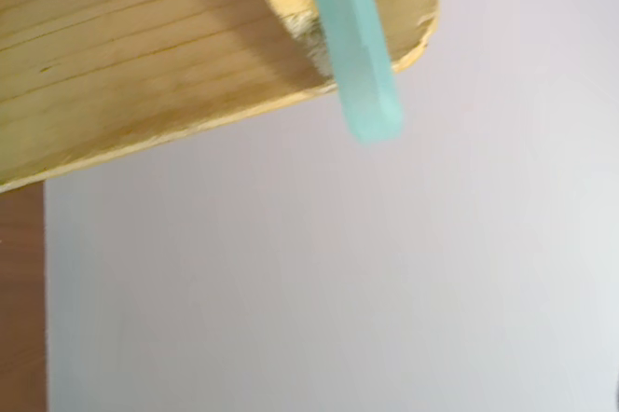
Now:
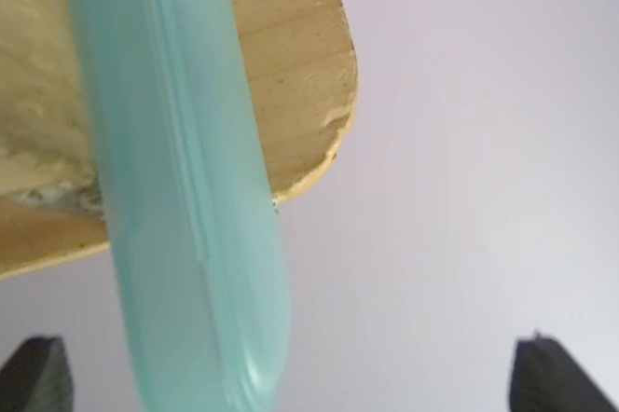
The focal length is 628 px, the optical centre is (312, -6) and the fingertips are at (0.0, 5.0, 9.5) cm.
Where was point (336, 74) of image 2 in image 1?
out of view
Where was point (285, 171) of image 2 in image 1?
[397, 49]
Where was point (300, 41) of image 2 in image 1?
out of view
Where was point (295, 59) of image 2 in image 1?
out of view
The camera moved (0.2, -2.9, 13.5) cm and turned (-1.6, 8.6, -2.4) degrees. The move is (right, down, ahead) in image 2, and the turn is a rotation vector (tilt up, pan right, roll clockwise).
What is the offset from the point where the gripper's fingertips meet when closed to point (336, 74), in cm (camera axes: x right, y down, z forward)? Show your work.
Same point in image 1: out of view, so can't triangulate
Estimated depth: about 18.3 cm
Right of the camera = (x - centre x) * depth / focal length = (336 - 312) * 18.3 / 628 = 0.7 cm
Down from the camera = (y - centre y) * depth / focal length = (74 - (-6)) * 18.3 / 628 = 2.3 cm
From the fingertips = (right, down, depth) - fingertips = (0.7, 2.3, 18.3) - (0.0, 5.0, 9.5) = (0.7, -2.7, 8.8) cm
Between the fingers? no
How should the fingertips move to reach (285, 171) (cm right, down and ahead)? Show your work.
Same point in image 1: (397, 49)
Lens distortion: small
Without the rotation = (397, 49) rotated by (1.6, -8.6, 2.4) degrees = (300, 32)
Disparity in y = 32 - 171 = -139 px
Pixels from centre = 32 - (-6) = 38 px
Depth = (focal length * move down - pixels from centre * move ahead) / disparity = (628 * (-2.9) - 38 * 13.5) / (-139) = (-1821.2 - 513) / (-139) = -2334.2 / (-139) = 16.8 cm
Right of the camera: about -0.7 cm
Down from the camera: about 4.4 cm
From the fingertips = (right, down, depth) - fingertips = (-0.7, 4.4, 16.8) - (0.0, 5.0, 9.5) = (-0.7, -0.6, 7.3) cm
Between the fingers? no
